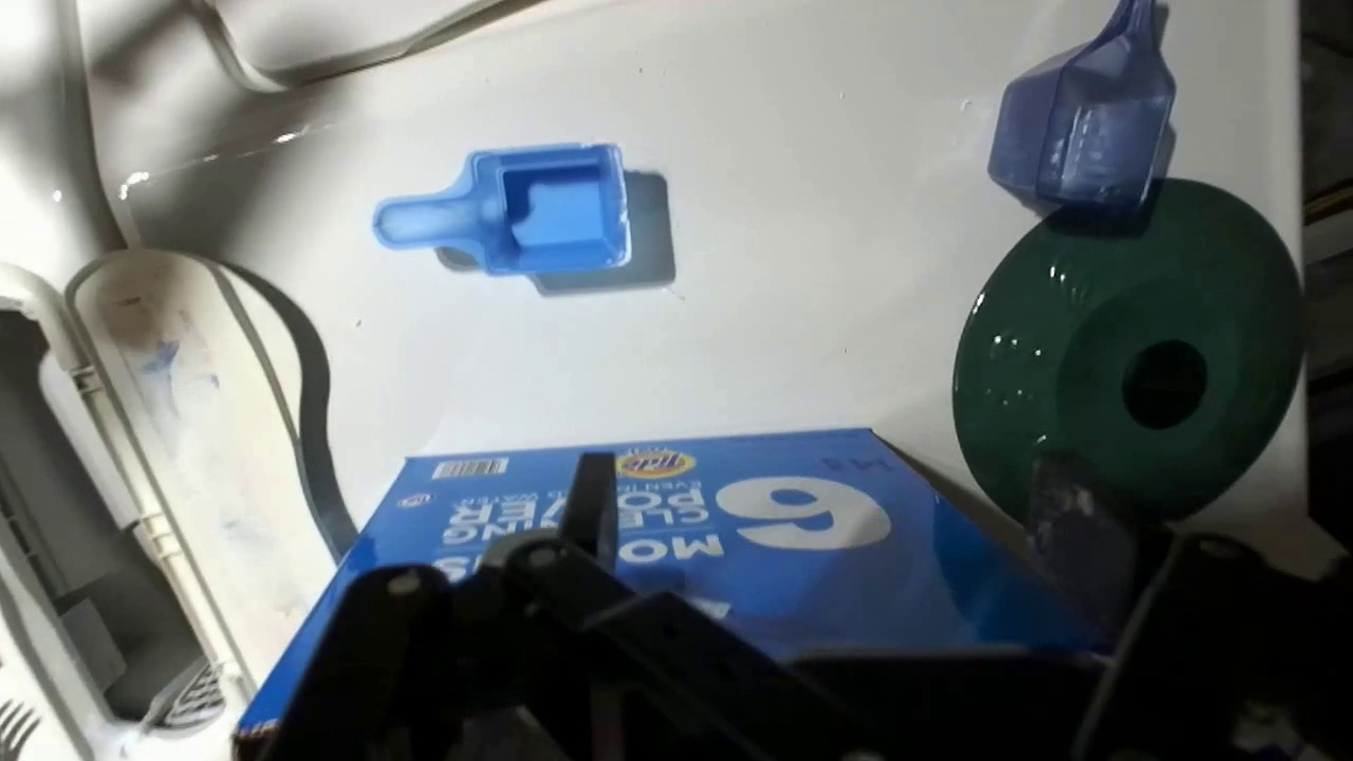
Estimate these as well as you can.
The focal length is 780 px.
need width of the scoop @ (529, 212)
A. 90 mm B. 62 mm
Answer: B.
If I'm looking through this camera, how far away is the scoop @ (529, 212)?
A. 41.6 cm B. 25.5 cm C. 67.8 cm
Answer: A.
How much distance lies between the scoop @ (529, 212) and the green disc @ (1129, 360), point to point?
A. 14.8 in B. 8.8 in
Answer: A.
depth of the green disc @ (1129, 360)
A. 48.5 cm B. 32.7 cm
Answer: A.
